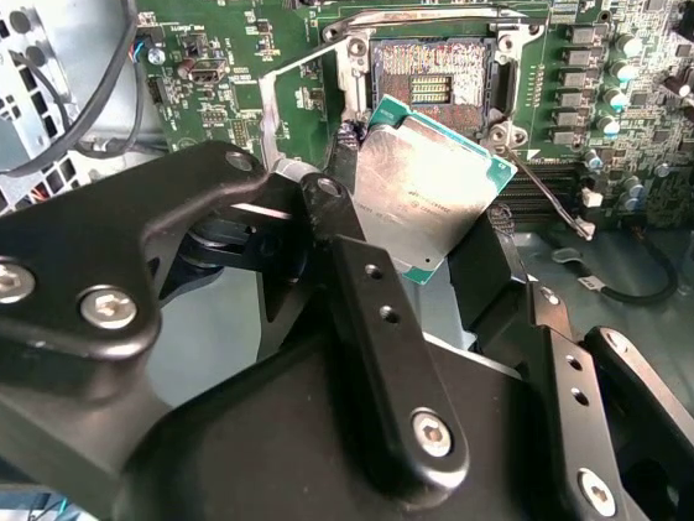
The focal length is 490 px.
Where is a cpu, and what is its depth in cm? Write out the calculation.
Location: (426, 181)
Endpoints: (362, 139), (469, 228)
Apparent span = sqrt((469 - 362)**2 + (228 - 139)**2) = 139 px
Physical span ~ 4.2 cm
Depth = focal length * physical span / apparent span = 490 * 4.2 / 139 = 14.8 cm
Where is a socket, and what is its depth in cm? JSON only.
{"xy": [432, 81], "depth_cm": 24.1}
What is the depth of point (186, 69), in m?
0.231
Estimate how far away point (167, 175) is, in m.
0.093
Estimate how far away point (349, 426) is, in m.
0.067
